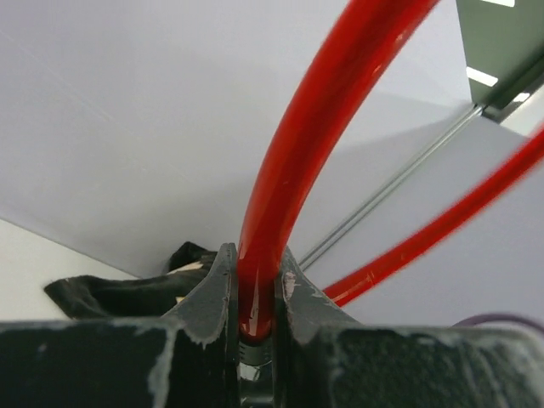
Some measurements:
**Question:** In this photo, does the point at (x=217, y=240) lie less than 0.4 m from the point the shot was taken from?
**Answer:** No.

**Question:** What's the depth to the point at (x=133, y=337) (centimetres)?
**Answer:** Approximately 3.4 cm.

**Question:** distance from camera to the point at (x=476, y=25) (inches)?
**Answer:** Approximately 47.2 in.

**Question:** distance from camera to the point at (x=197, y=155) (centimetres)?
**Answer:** Approximately 73.3 cm.

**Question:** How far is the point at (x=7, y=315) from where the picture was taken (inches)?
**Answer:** Approximately 17.8 in.

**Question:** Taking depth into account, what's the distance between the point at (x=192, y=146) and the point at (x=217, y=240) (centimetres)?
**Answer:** Approximately 27.2 cm.

